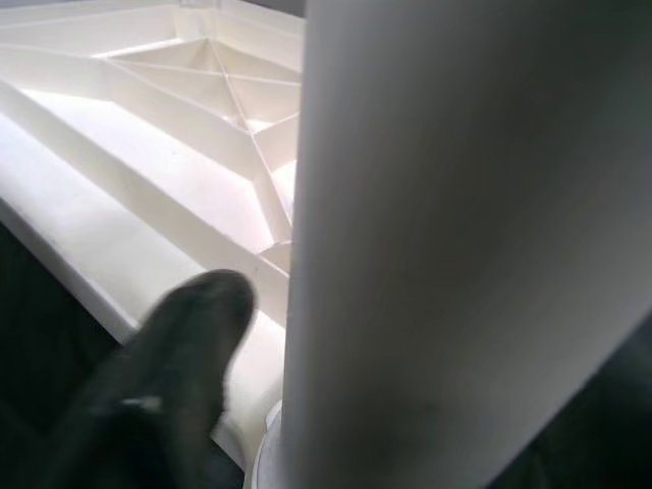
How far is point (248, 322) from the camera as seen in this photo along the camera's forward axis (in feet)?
0.261

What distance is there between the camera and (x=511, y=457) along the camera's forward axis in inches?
2.51

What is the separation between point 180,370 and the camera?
0.196 ft
